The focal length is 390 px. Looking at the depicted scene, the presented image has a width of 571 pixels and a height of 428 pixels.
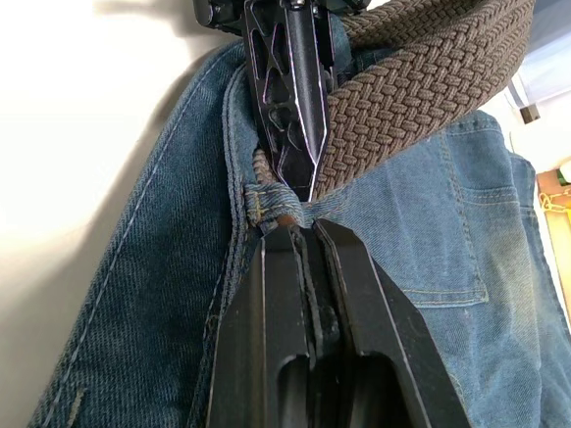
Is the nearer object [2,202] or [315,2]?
[2,202]

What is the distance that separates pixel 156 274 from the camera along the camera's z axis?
4.34 inches

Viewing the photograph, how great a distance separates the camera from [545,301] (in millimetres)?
402

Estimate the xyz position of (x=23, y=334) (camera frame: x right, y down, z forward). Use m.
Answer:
(-0.066, 0.030, 0.097)

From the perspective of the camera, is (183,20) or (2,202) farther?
(183,20)

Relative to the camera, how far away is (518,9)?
0.141 metres

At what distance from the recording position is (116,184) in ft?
0.407

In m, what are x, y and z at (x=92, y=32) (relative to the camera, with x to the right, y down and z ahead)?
(-0.068, -0.064, 0.134)

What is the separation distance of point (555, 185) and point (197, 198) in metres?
0.564

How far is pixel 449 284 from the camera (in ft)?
0.832

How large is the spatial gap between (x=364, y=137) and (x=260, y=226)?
0.055 metres

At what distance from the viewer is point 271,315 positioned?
0.199 ft

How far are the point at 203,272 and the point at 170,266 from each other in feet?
0.033

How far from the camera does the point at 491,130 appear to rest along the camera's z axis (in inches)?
13.89

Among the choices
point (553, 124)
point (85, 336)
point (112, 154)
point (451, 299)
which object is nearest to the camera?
point (85, 336)

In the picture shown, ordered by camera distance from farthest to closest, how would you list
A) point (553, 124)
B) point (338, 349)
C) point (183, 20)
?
point (553, 124), point (183, 20), point (338, 349)

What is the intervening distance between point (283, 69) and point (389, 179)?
12.4 centimetres

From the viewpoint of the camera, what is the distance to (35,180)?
0.355ft

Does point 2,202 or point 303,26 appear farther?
point 303,26

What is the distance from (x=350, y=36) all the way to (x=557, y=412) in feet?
1.058

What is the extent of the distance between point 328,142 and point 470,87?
5.3cm

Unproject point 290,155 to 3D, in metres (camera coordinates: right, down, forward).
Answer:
(0.002, -0.021, 0.138)

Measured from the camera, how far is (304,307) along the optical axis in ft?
0.215
